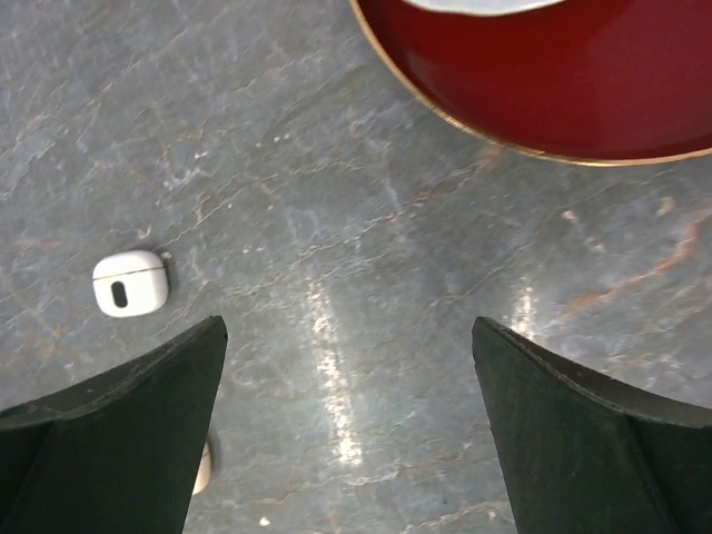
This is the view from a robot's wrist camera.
Q1. Of point (549, 102) and point (198, 515), which has the smaller depth?
A1. Point (549, 102)

Q2. Please tell me the depth of point (415, 295) as seen from the camera.
A2. 269 mm

Q3. How far does point (549, 102) sit from point (328, 389)?
A3. 218 mm

Q4. i need the depth for point (392, 186)
A4. 268 mm

Q5. distance camera point (328, 389)
A5. 288 mm

Q6. Would you say point (592, 334) sits under 100 mm away from the camera?
A6. No

Q7. is point (357, 35) further away than 600 mm from cam
A7. No

Q8. How far apart, point to point, are point (392, 186) and point (415, 295)?
A8. 69 mm

